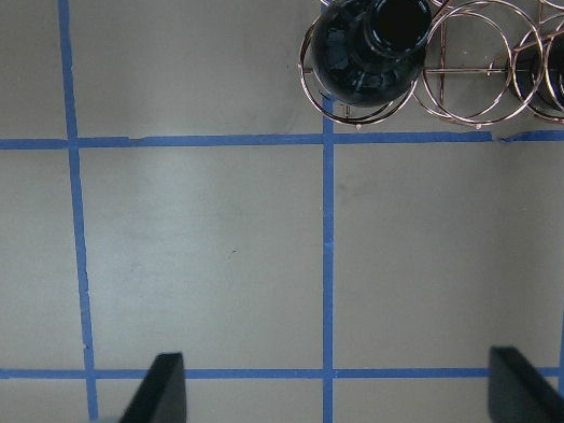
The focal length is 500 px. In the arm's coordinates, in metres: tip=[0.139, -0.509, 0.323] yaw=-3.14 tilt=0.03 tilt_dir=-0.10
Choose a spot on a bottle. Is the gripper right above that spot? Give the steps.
Bottle: at (369, 39)
Spot straight below the gripper: (319, 206)
Offset right in the picture ~ 0.019 m
Offset up in the picture ~ 0.112 m
Picture right, in the arm's axes = (cos(yaw), sin(yaw)) = (cos(-3.14), sin(-3.14)) = (-1.000, -0.002)
Picture up, in the arm's axes = (-sin(yaw), cos(yaw)) = (0.002, -1.000)
Move = offset right * picture right + offset up * picture up = 0.019 * (-1.000, -0.002) + 0.112 * (0.002, -1.000) = (-0.019, -0.112) m
Target = tip + move = (0.139, -0.509) + (-0.019, -0.112) = (0.120, -0.621) m
Distance to move = sqrt((-0.019)**2 + (-0.112)**2) = 0.114 m
Lined up (within 0.02 m)? 0.114 >= 0.02, so no
